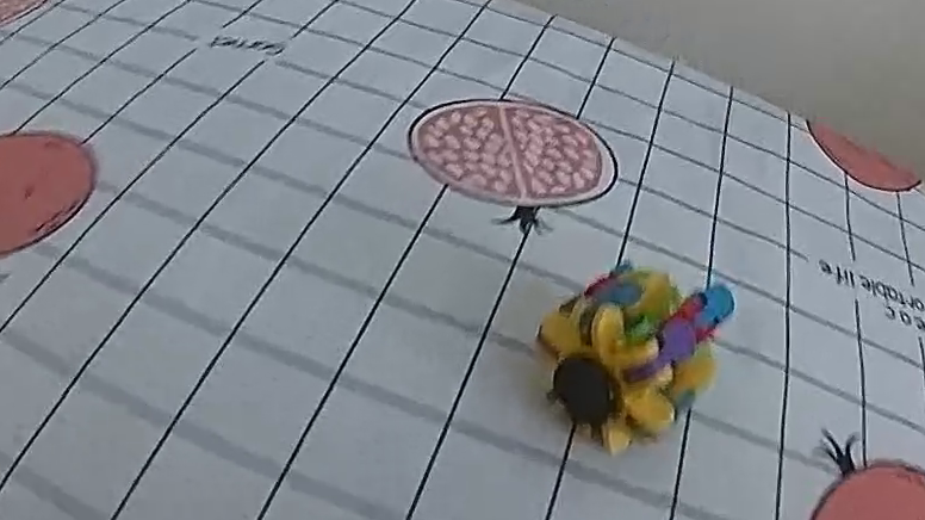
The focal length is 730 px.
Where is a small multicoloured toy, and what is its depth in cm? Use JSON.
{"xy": [625, 342], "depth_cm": 15.6}
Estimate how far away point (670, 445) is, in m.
0.183
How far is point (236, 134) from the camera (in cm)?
22.4
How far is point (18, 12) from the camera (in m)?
0.253
